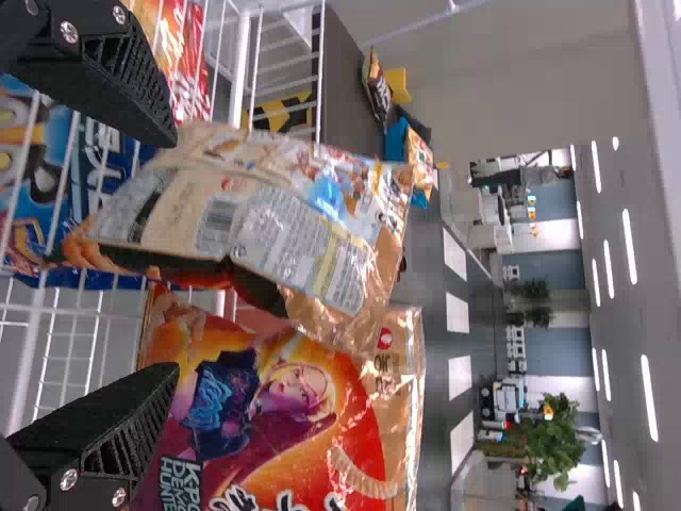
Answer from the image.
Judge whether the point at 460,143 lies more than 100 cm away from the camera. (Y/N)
Y
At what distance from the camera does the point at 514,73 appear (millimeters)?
1477 mm
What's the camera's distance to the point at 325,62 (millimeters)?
1062 mm
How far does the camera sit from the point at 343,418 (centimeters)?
24.5 cm
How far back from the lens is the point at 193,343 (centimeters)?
27.1 cm
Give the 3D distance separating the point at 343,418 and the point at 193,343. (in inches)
4.3 in
